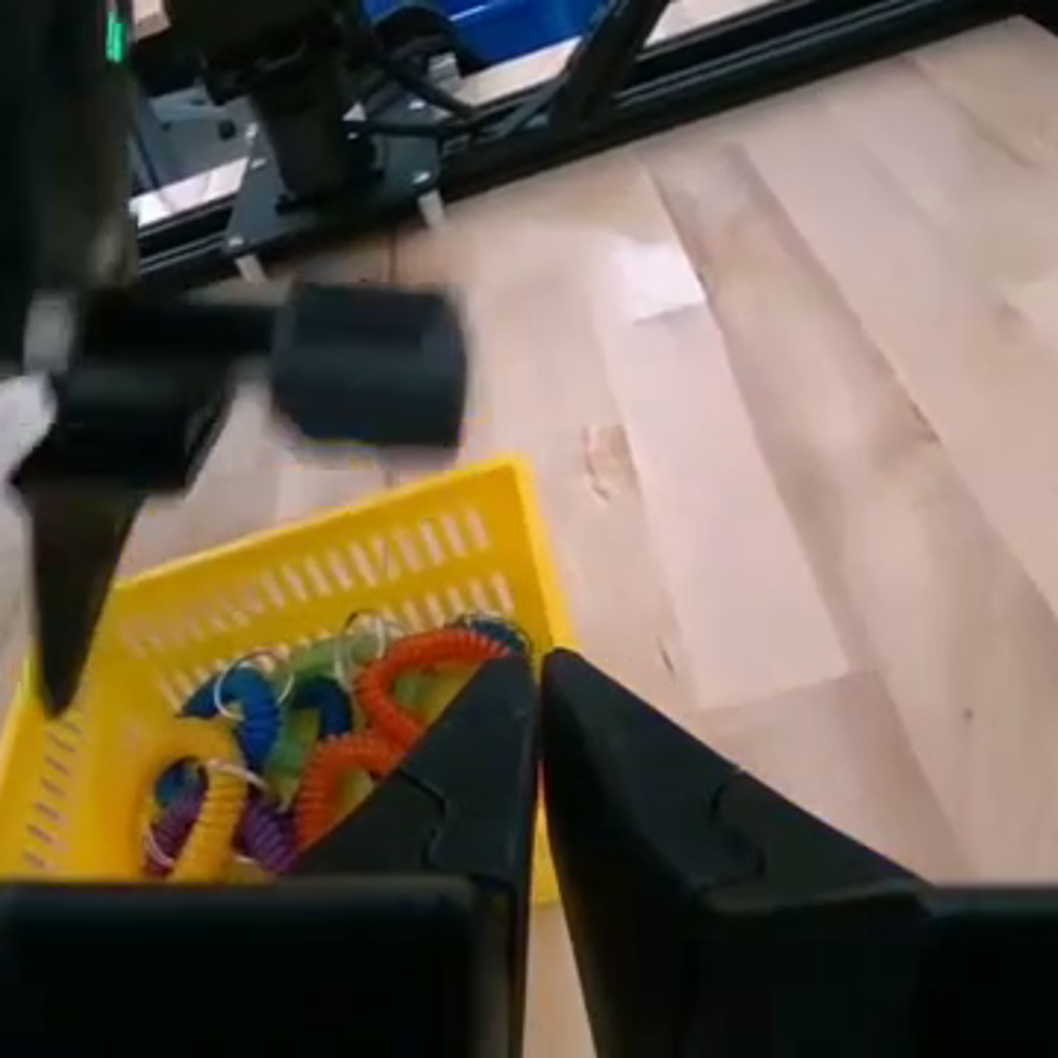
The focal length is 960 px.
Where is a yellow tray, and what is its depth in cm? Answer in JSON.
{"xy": [427, 556], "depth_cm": 27.7}
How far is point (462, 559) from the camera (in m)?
0.278
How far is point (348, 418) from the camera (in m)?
0.154
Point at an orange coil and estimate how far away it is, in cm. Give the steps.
Pixel: (348, 753)
Endpoints: (294, 814), (376, 738)
Size in pixels = sqrt((376 - 294)**2 + (814 - 738)**2) = 112 px
Actual size ~ 2.9 cm
Distance from the camera = focal length * actual size / size in pixels = 960 * 2.9 / 112 = 24.9 cm
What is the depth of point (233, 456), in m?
0.417
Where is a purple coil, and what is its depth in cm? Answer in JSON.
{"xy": [263, 836], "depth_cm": 25.0}
